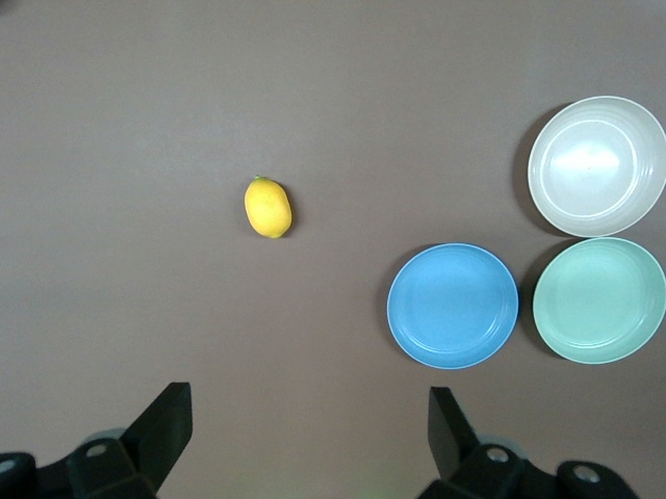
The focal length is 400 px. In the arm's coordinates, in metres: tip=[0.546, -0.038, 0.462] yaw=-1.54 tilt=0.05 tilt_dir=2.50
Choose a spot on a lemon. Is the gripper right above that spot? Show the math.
Lemon: at (266, 203)
Going straight down, the gripper lands at: (339, 254)
Gap right in the picture ~ -0.098 m
Gap up in the picture ~ 0.083 m
Picture right, in the arm's axes = (cos(yaw), sin(yaw)) = (cos(-1.54), sin(-1.54)) = (0.031, -1.000)
Picture up, in the arm's axes = (-sin(yaw), cos(yaw)) = (1.000, 0.031)
Move = gap right * picture right + gap up * picture up = -0.098 * (0.031, -1.000) + 0.083 * (1.000, 0.031) = (0.080, 0.101) m
New position = tip + move = (0.546, -0.038) + (0.080, 0.101) = (0.626, 0.063) m
Distance to move = sqrt(0.080**2 + 0.101**2) = 0.129 m
Lined up (within 0.02 m)? 0.129 >= 0.02, so no
